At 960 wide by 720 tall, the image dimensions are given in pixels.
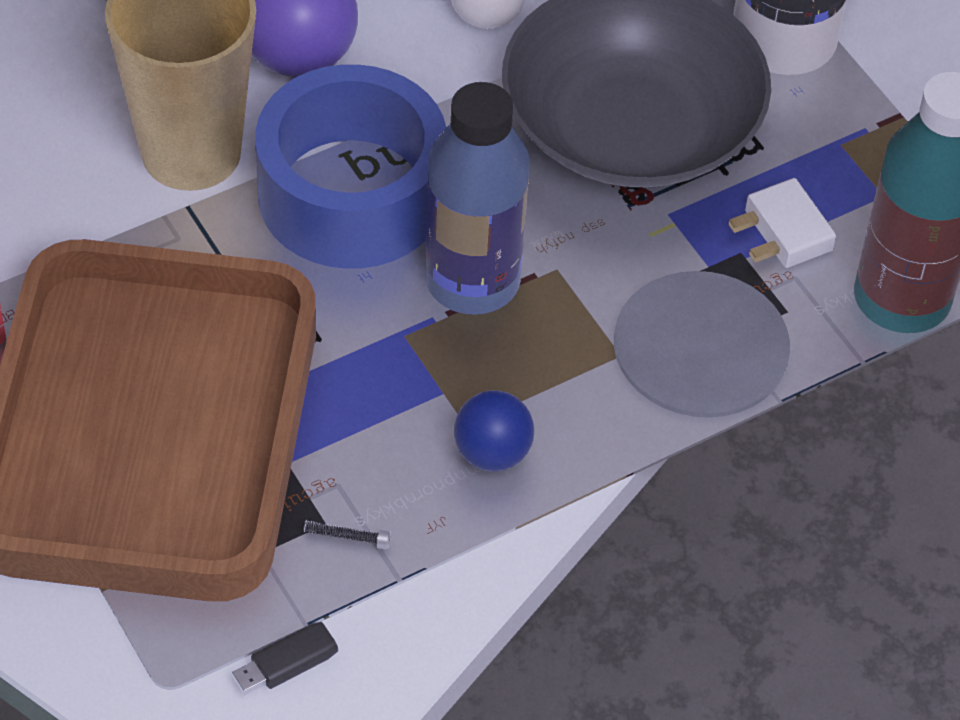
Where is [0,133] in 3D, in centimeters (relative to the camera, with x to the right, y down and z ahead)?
(-25.9, -12.2, 148.9)

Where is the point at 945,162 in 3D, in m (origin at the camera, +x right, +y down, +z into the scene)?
(0.224, -0.095, 1.330)

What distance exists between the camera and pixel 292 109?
144.5cm

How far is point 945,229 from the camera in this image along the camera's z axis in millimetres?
1359

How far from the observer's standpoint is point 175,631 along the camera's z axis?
1.308m

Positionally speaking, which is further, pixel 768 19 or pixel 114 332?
pixel 768 19

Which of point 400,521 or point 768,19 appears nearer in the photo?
point 400,521

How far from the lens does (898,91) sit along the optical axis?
153.0 cm

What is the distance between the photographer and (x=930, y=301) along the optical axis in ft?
4.618

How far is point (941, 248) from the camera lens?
1372 mm

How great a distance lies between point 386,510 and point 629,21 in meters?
0.338

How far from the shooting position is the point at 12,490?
1348mm

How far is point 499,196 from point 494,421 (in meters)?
0.111

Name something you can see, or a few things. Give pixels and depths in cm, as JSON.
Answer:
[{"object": "bottle", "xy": [476, 203], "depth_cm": 135.2}]

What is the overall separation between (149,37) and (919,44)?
0.433 metres

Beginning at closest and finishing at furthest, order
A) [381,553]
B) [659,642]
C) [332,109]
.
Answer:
1. [381,553]
2. [332,109]
3. [659,642]

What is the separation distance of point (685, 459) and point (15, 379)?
1.168 m

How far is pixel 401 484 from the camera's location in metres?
1.362
